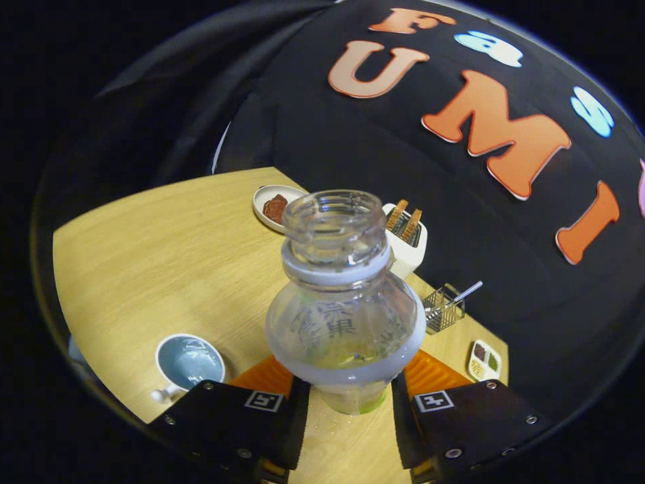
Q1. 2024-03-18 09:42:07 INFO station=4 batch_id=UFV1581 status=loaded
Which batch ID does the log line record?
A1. The log line records batch ID UFV1581.

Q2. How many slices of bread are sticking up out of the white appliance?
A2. There are two slices sticking up.

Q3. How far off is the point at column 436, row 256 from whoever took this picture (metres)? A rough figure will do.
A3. The camera is 0.55 metres from the point at column 436, row 256.

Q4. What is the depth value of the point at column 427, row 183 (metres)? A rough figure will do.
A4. Looks like 0.50 metres.

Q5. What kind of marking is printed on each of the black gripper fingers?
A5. Each one carries a square black-and-white marker pattern, like a fiducial tag.

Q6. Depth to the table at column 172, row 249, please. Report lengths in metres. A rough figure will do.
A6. About 0.35 metres from the camera.

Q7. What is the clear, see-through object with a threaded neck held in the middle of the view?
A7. It is a clear bottle or jar without a lid.

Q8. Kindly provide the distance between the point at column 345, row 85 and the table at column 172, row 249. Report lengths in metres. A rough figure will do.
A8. Looks like 0.68 metres.

